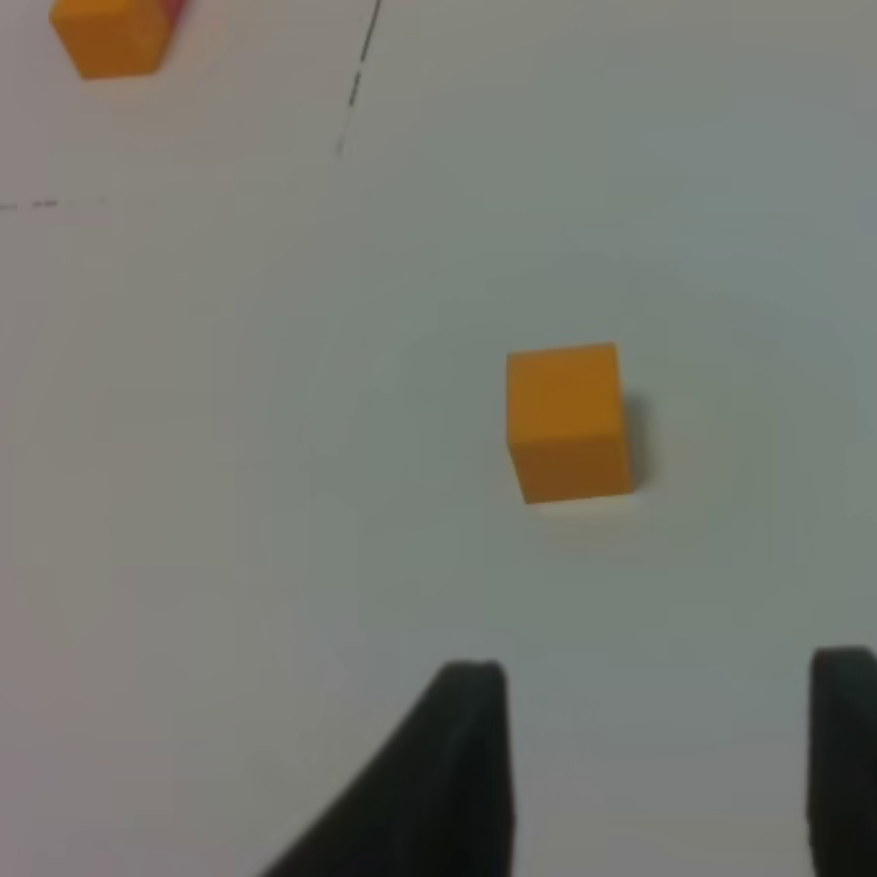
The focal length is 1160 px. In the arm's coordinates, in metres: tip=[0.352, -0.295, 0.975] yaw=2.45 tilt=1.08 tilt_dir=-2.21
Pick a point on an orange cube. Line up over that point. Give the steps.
Orange cube: at (567, 423)
Spot straight below the gripper: below the picture
Error right in the picture: about -0.033 m
Error up in the picture: about 0.193 m
Picture right, in the arm's axes = (cos(yaw), sin(yaw)) = (cos(2.45), sin(2.45)) = (-0.770, 0.638)
Picture up, in the arm's axes = (-sin(yaw), cos(yaw)) = (-0.638, -0.770)
Move = error right * picture right + error up * picture up = -0.033 * (-0.770, 0.638) + 0.193 * (-0.638, -0.770) = (-0.098, -0.170) m
New position = tip + move = (0.352, -0.295) + (-0.098, -0.170) = (0.254, -0.465) m
Distance to move = sqrt((-0.098)^2 + (-0.170)^2) = 0.196 m
Lined up to begin with (within 0.02 m)? 0.196 >= 0.02, so no
